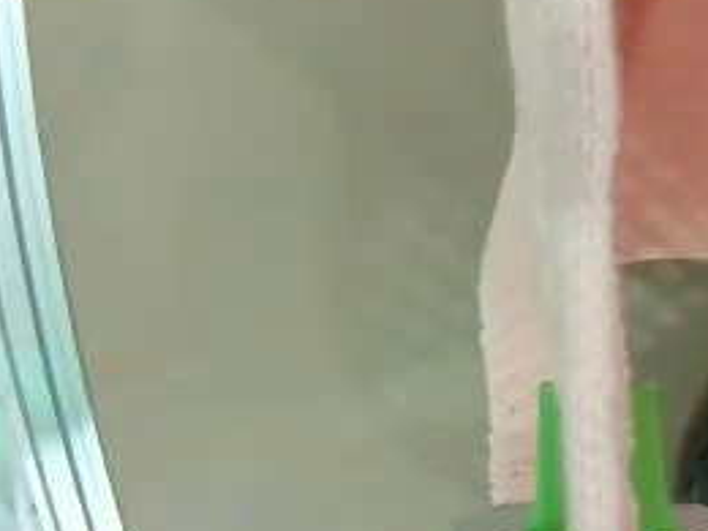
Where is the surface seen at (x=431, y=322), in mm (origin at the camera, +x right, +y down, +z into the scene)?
(42, 31, 539)

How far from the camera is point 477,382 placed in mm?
548

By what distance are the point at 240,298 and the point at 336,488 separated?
0.417ft

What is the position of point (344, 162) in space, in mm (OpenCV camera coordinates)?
(-6, -54, 517)

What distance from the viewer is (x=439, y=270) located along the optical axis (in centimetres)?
53.0

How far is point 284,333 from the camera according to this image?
547 millimetres

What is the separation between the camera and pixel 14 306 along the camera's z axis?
705mm

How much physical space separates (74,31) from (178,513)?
0.286m

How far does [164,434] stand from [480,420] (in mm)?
185

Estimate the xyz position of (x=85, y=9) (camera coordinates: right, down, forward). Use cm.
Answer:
(-14.9, -13.4, 51.1)

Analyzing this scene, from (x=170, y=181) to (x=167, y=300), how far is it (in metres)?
0.067

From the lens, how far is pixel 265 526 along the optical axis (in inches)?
23.01

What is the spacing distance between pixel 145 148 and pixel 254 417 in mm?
163

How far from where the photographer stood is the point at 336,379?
21.78 inches

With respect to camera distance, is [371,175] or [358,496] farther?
[358,496]

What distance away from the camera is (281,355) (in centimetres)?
55.1

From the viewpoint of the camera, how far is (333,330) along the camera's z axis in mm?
544

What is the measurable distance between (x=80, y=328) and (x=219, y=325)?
8.3cm

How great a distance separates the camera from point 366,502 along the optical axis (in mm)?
575
